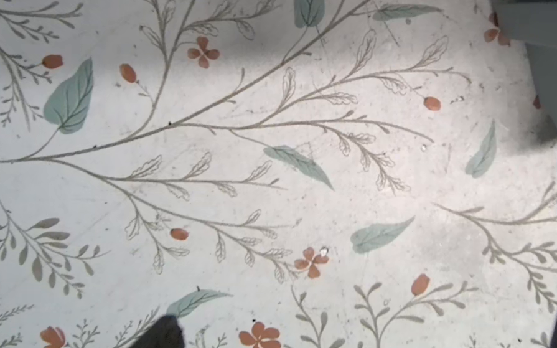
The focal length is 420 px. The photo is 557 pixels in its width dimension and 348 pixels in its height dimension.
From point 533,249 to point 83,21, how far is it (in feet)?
0.738

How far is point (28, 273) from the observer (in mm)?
230

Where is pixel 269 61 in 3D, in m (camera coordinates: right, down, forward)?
(-0.003, -0.045, 0.180)

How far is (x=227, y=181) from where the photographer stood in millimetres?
202

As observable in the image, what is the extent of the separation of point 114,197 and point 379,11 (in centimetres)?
14.2

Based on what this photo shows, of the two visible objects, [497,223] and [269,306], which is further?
[269,306]

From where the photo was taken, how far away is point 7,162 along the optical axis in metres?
0.212

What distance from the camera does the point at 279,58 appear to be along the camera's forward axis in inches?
7.05

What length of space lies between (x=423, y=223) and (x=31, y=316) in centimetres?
19.1

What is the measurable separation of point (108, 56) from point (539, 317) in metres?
0.234

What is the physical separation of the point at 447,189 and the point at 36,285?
19.7 cm

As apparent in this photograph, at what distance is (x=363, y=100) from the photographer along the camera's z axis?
0.590ft

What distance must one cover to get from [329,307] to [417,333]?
0.046m

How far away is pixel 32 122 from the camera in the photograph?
204 millimetres

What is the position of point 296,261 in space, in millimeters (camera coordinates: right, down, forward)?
(10, 38, 211)

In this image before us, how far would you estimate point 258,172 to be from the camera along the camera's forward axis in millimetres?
198

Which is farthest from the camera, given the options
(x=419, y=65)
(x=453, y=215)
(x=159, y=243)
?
(x=159, y=243)

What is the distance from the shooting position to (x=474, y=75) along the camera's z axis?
0.169 m

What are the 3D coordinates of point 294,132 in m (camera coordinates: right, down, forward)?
(0.008, -0.018, 0.190)

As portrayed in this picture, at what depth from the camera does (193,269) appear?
219 millimetres

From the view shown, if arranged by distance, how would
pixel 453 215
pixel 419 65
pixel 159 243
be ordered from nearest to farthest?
pixel 419 65 → pixel 453 215 → pixel 159 243

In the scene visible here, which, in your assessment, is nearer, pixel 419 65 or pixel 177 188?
pixel 419 65

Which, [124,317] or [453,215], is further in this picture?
[124,317]
